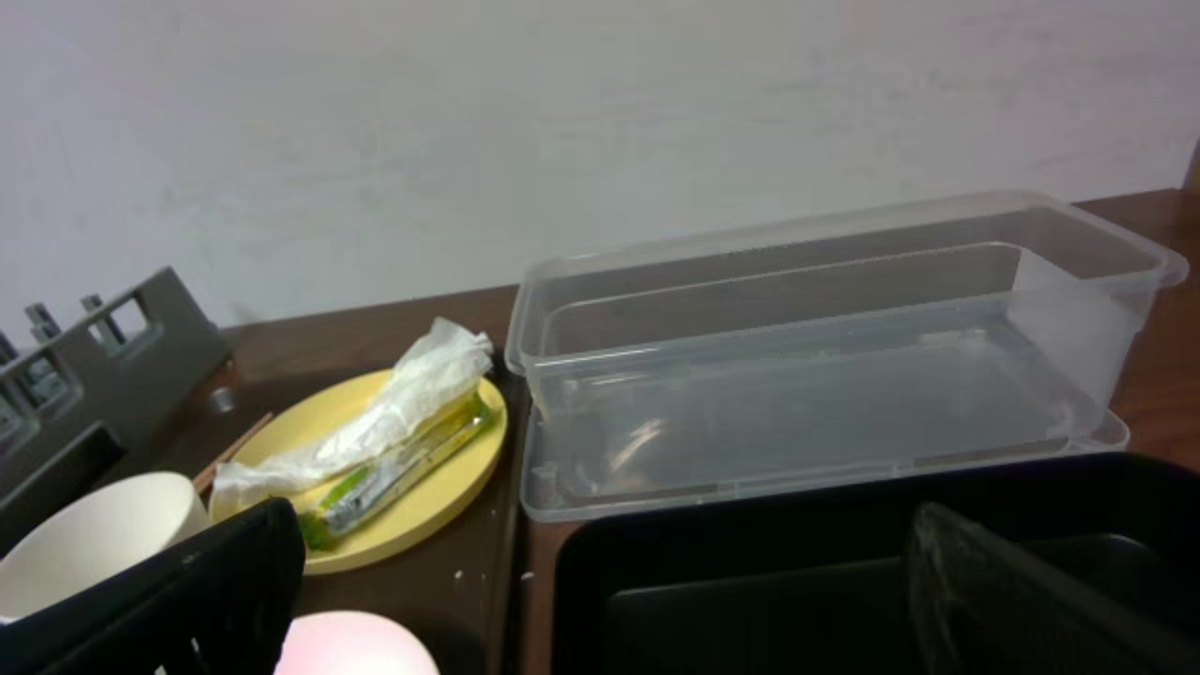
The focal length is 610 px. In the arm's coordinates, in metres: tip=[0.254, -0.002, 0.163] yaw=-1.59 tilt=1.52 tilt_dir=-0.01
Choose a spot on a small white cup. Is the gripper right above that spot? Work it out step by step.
Small white cup: pixel (143, 514)
Where the gripper would land: below the picture
Offset right in the picture ≈ -0.236 m
Offset up in the picture ≈ 0.142 m
Picture right, in the arm's axes = (cos(yaw), sin(yaw)) = (cos(-1.59), sin(-1.59)) = (-0.019, -1.000)
Picture up, in the arm's axes = (-sin(yaw), cos(yaw)) = (1.000, -0.019)
Move = offset right × picture right + offset up × picture up = -0.236 × (-0.019, -1.000) + 0.142 × (1.000, -0.019) = (0.146, 0.233) m
Target = tip + move = (0.254, -0.002) + (0.146, 0.233) = (0.400, 0.231) m
Distance to move = √(0.146² + 0.233²) = 0.275 m
Lined up (within 0.02 m)? 0.275 ≥ 0.02, so no
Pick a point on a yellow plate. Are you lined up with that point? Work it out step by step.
Yellow plate: pixel (443, 494)
Where the gripper would land: below the picture
Offset right in the picture ≈ -0.125 m
Offset up in the picture ≈ 0.209 m
Picture right, in the arm's axes = (cos(yaw), sin(yaw)) = (cos(-1.59), sin(-1.59)) = (-0.019, -1.000)
Picture up, in the arm's axes = (-sin(yaw), cos(yaw)) = (1.000, -0.019)
Move = offset right × picture right + offset up × picture up = -0.125 × (-0.019, -1.000) + 0.209 × (1.000, -0.019) = (0.211, 0.121) m
Target = tip + move = (0.254, -0.002) + (0.211, 0.121) = (0.465, 0.119) m
Distance to move = √(0.211² + 0.121²) = 0.243 m
Lined up (within 0.02 m)? 0.243 ≥ 0.02, so no
